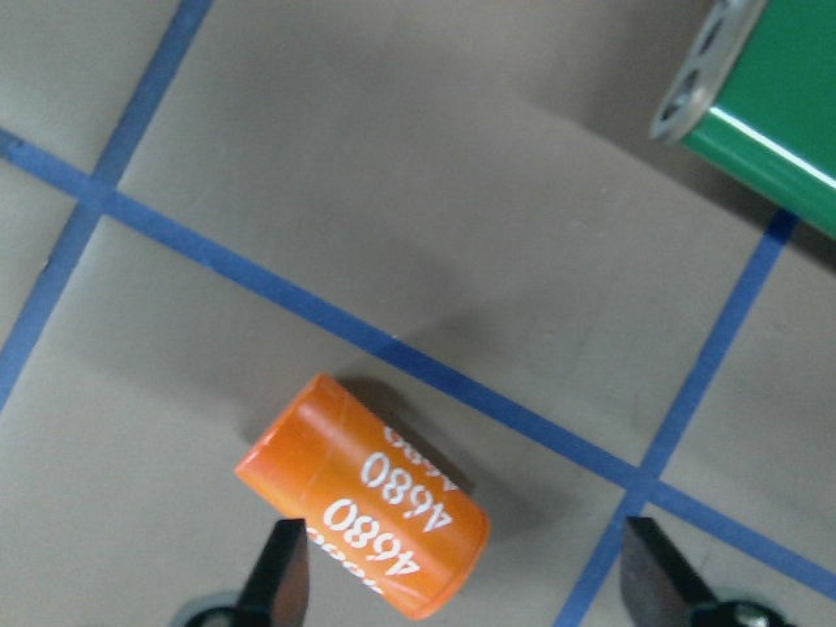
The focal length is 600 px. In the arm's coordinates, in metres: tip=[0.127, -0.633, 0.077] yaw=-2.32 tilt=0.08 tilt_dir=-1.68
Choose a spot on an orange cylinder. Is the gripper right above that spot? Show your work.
Orange cylinder: at (382, 510)
Going straight down, the gripper lands at: (447, 469)
Offset right in the picture ≈ -0.024 m
Offset up in the picture ≈ -0.007 m
Picture right, in the arm's axes = (cos(yaw), sin(yaw)) = (cos(-2.32), sin(-2.32)) = (-0.681, -0.732)
Picture up, in the arm's axes = (-sin(yaw), cos(yaw)) = (0.732, -0.681)
Move = offset right × picture right + offset up × picture up = -0.024 × (-0.681, -0.732) + (-0.007) × (0.732, -0.681) = (0.011, 0.022) m
Goal = tip + move = (0.127, -0.633) + (0.011, 0.022) = (0.138, -0.611) m
Length of the move = √(0.011² + 0.022²) = 0.025 m
Lined up (within 0.02 m)? 0.025 ≥ 0.02, so no
